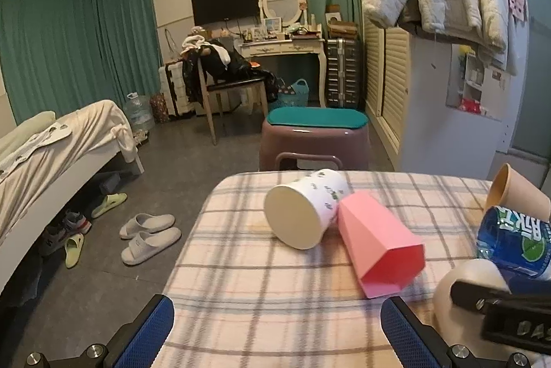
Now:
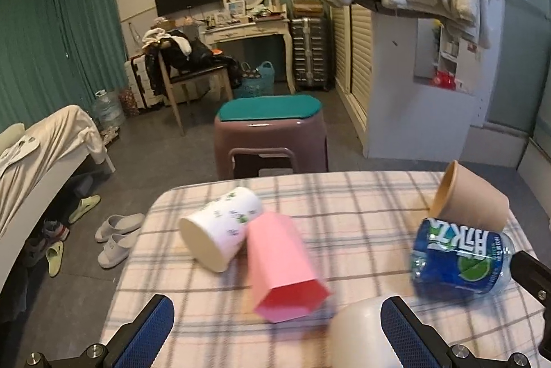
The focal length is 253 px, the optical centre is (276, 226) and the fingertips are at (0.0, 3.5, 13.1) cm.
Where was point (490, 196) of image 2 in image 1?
[536, 195]
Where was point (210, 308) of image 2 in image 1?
[297, 284]
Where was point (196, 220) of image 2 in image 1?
[295, 188]
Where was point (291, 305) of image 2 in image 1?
[383, 282]
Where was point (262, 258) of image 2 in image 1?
[368, 227]
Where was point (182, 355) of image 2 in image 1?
[266, 334]
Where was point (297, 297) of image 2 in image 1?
[392, 272]
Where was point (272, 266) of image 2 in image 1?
[382, 232]
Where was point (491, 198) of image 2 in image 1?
[537, 197]
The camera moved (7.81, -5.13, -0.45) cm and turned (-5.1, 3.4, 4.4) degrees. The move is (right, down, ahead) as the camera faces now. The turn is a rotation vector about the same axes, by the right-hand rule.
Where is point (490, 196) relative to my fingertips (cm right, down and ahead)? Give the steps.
In image 1: (536, 195)
Lens distortion: too large to triangulate
Depth ≈ 21.2 cm
Right of the camera ≈ 24.7 cm
Down from the camera ≈ -3.5 cm
From the fingertips = (right, down, depth) - fingertips = (24.7, -3.5, 21.2) - (0.0, 3.5, 13.1) = (24.7, -7.0, 8.1) cm
Between the fingers? no
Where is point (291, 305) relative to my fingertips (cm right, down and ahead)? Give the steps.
In image 1: (383, 282)
Lens distortion: too large to triangulate
Depth ≈ 21.0 cm
Right of the camera ≈ 1.3 cm
Down from the camera ≈ 6.9 cm
From the fingertips = (right, down, depth) - fingertips = (1.3, 6.9, 21.0) - (0.0, 3.5, 13.1) = (1.3, 3.4, 7.9) cm
Between the fingers? no
